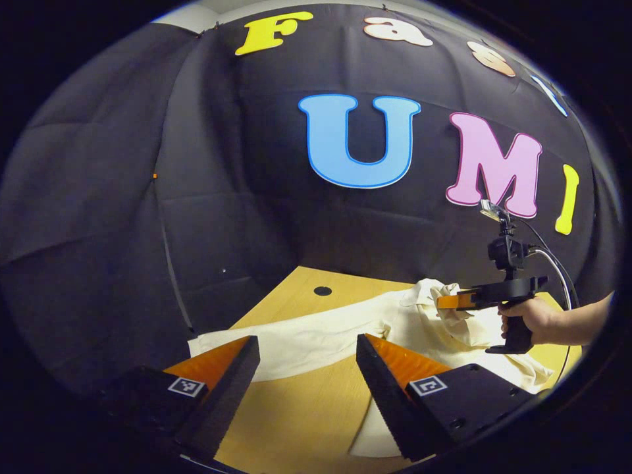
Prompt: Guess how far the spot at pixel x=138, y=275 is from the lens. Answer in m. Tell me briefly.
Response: Around 0.483 m.

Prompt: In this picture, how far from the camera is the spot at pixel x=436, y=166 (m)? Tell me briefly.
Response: About 0.474 m.

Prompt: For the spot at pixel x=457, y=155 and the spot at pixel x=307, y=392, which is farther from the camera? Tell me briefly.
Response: the spot at pixel x=457, y=155

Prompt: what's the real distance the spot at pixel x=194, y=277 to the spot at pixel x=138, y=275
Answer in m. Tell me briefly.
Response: 0.216 m

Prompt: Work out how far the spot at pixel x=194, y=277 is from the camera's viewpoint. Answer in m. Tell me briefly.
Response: 0.656 m or so.

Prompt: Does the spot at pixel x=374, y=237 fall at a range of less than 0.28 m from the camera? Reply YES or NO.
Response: NO

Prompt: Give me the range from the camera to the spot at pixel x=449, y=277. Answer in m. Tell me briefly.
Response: About 0.592 m.

